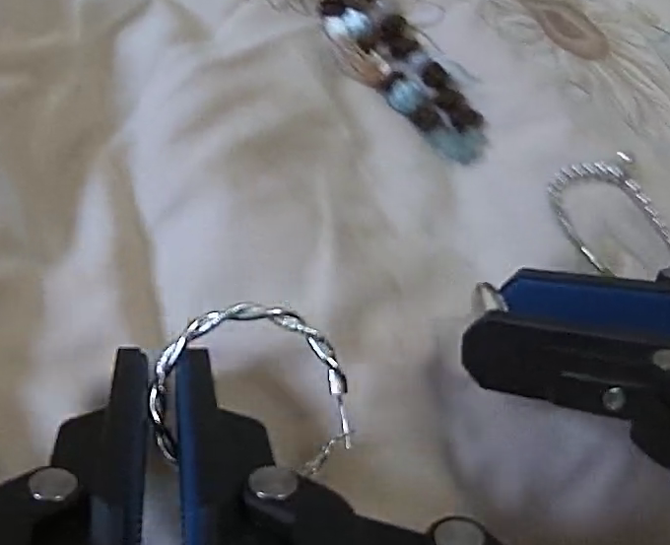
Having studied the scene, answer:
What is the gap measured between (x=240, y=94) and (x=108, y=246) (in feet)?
0.22

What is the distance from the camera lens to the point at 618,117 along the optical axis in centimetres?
24.1

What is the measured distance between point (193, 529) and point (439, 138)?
161mm

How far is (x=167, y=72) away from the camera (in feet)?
0.56

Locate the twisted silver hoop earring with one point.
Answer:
(251, 382)

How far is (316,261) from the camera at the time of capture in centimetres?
15.7

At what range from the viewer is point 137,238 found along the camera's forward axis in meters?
0.14

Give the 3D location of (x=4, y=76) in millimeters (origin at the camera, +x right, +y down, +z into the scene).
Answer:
(-85, -52, 136)

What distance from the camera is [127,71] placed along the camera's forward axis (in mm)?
165

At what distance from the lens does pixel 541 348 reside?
12.6 cm

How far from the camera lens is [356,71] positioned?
207 millimetres

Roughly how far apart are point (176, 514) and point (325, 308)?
0.200 ft

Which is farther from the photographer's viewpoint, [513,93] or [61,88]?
[513,93]

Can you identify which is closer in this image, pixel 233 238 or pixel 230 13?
pixel 233 238

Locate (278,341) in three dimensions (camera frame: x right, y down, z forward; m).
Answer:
(-0.013, 0.016, 0.143)

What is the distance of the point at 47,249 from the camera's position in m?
0.13

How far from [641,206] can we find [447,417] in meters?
0.13
